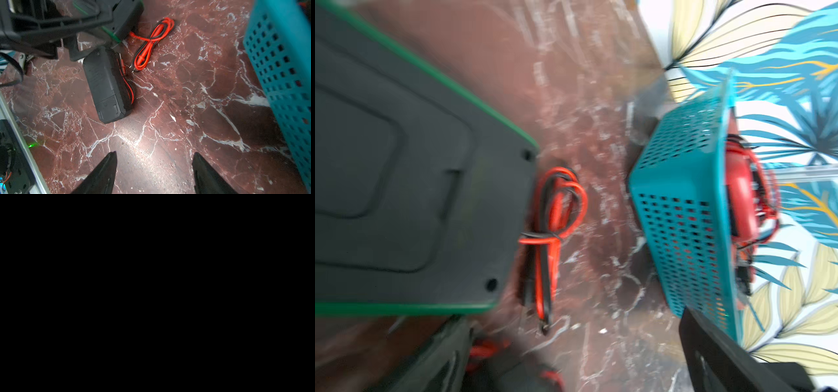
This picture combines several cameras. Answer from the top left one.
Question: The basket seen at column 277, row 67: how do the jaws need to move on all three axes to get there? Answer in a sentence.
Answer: I can touch the basket seen at column 277, row 67 with my fingertips by moving 4.9in right, 2.5in up and 1.9in forward.

